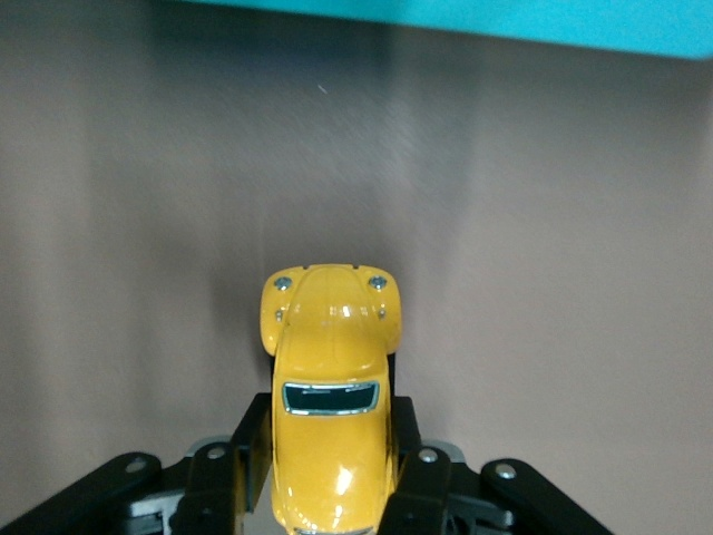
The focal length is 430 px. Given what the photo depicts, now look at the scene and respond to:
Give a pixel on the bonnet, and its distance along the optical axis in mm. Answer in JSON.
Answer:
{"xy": [330, 307], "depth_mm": 140}

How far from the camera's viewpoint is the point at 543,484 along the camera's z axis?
0.105 metres

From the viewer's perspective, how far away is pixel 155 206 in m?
0.161

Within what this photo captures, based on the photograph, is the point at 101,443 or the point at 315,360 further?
the point at 101,443

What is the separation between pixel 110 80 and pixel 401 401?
15.4 cm

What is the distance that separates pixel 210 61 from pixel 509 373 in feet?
0.558

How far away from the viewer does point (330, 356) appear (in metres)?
0.137

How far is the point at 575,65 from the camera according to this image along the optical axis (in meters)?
0.163

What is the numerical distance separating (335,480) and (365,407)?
0.99 inches

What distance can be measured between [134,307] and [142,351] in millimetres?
18

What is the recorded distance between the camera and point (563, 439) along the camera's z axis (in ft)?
0.631

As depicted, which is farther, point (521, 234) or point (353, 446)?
point (521, 234)

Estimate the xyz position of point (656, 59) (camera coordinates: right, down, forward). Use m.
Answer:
(0.114, -0.082, 0.165)

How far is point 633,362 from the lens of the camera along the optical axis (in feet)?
0.616

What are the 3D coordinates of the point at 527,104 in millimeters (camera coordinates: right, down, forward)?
(64, -64, 164)

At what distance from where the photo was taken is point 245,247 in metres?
0.166

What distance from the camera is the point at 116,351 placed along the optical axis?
0.556 feet

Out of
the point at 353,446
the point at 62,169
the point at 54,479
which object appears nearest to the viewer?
the point at 353,446
